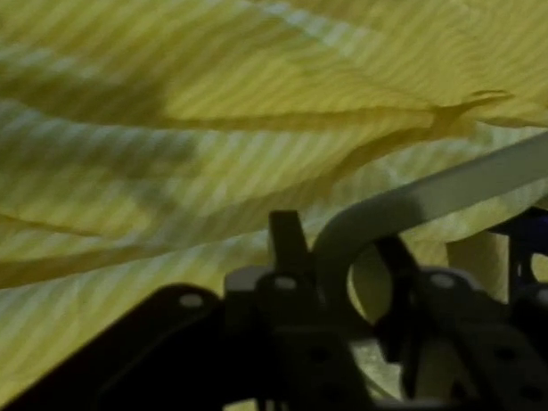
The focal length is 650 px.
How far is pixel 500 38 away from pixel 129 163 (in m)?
0.187

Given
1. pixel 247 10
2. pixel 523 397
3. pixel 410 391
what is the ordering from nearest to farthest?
pixel 523 397 → pixel 410 391 → pixel 247 10

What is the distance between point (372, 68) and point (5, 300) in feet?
0.543

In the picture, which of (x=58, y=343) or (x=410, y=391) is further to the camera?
(x=58, y=343)

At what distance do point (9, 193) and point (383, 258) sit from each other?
0.425 ft

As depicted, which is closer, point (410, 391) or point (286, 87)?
point (410, 391)

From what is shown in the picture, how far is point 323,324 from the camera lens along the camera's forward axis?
0.375 feet

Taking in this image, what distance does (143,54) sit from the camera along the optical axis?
0.749 feet

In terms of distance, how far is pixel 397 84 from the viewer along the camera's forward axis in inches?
11.10

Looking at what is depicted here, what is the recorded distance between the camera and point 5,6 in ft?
0.706

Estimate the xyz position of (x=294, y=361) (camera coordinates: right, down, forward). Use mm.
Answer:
(3, 23, 100)

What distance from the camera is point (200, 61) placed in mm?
237

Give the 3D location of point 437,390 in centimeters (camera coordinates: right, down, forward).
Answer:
(2.8, 3.2, 11.7)

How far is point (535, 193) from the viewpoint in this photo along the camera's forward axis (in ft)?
1.075

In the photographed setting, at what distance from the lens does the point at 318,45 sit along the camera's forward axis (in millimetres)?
251

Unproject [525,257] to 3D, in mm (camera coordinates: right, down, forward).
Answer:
(125, 25, 342)

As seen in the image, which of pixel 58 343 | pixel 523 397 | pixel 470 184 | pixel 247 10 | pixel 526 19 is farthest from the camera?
pixel 526 19

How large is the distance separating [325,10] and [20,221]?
0.461 feet

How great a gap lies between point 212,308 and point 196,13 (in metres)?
0.141

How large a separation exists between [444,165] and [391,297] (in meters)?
0.160

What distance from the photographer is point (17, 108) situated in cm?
21.3

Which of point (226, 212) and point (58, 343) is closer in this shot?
point (58, 343)

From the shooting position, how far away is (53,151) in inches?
8.40
